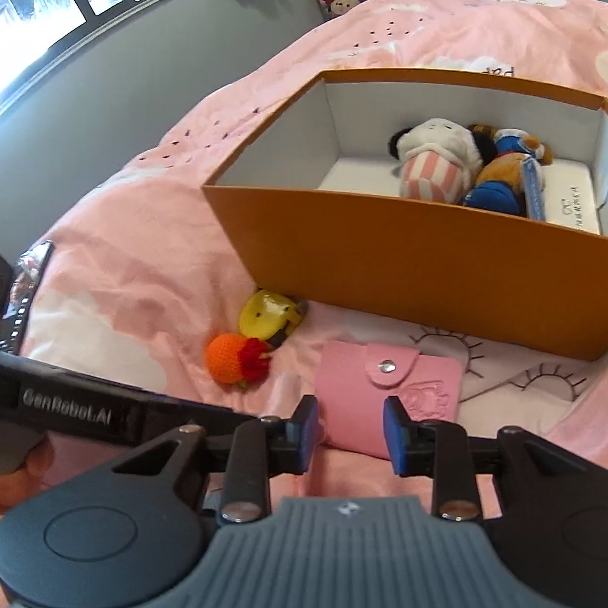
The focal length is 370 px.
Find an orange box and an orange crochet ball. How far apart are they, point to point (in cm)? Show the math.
Orange box: at (306, 205), depth ≈ 21.6 cm
Orange crochet ball: at (224, 366), depth ≈ 28.2 cm
Difference in the image plane ≈ 13.1 cm
Depth difference = 28.2 − 21.6 = 6.6 cm
Distance = √(difference in the image plane² + depth difference²) = √(13.1² + 6.6²) = 14.7 cm
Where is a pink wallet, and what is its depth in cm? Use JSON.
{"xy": [356, 377], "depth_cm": 26.1}
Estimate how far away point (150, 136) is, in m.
1.206
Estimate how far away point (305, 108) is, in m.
0.328
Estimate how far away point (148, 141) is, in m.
1.205
